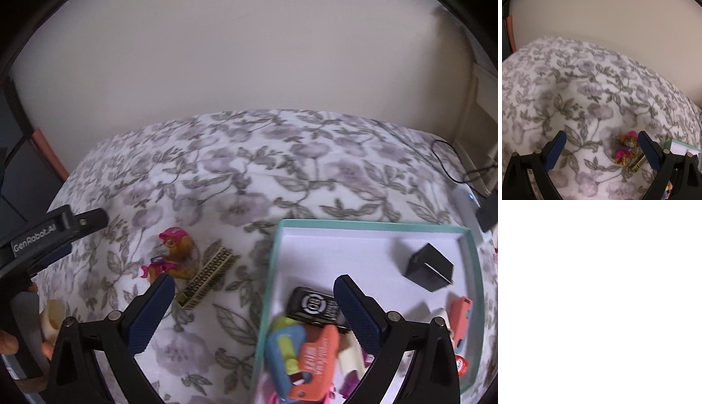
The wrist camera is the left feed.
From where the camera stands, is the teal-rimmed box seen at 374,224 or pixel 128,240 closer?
the teal-rimmed box seen at 374,224
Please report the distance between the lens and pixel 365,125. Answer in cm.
approximately 31.4 cm
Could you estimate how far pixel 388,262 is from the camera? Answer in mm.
approximately 169 mm
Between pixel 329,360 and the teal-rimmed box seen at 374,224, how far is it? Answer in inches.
approximately 5.5 in
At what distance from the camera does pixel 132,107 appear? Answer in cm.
approximately 45.2 cm
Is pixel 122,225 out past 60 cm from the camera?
nope
